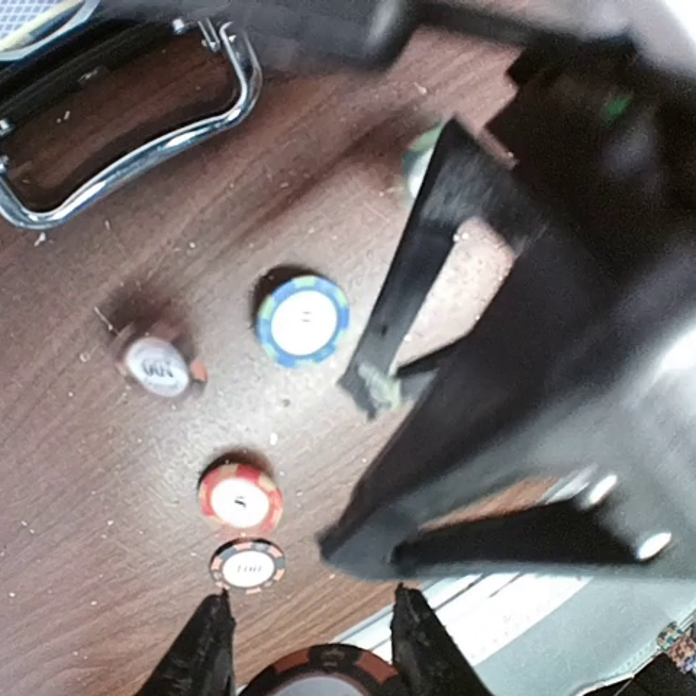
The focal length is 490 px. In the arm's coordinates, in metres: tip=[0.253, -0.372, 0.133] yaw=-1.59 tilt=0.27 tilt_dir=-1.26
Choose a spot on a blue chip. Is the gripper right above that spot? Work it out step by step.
Blue chip: at (302, 325)
Spot straight below the gripper: (312, 615)
Gap right in the picture ≈ 0.027 m (measured parallel to the ground, though from here the point appears left of the landing spot)
Gap up in the picture ≈ 0.029 m
Picture right, in the arm's axes = (cos(yaw), sin(yaw)) = (cos(-1.59), sin(-1.59)) = (-0.019, -1.000)
Picture up, in the arm's axes = (-sin(yaw), cos(yaw)) = (1.000, -0.019)
Move = gap right × picture right + gap up × picture up = 0.027 × (-0.019, -1.000) + 0.029 × (1.000, -0.019) = (0.028, -0.028) m
Target = tip + move = (0.253, -0.372) + (0.028, -0.028) = (0.281, -0.400) m
Length of the move = √(0.028² + (-0.028)²) = 0.040 m
Lined up (within 0.02 m)? 0.040 ≥ 0.02, so no
